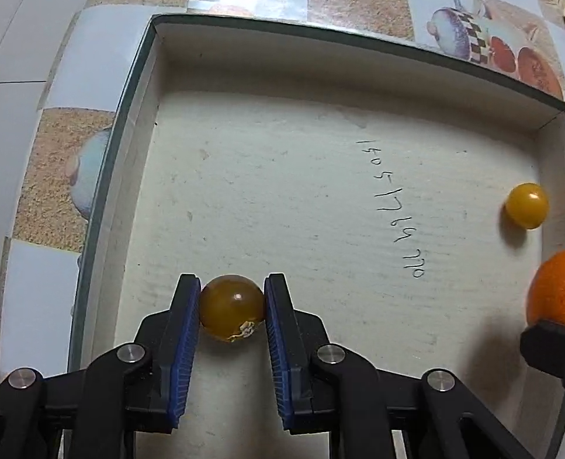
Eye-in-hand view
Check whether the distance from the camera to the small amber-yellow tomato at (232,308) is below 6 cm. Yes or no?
no
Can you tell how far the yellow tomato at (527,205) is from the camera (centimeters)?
about 14.0 cm
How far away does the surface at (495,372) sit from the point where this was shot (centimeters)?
about 14.6 cm
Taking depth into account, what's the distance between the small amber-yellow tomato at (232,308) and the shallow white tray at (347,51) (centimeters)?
about 10.9 cm
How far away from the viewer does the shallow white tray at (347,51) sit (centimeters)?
about 13.4 cm
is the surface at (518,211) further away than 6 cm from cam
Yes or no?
yes
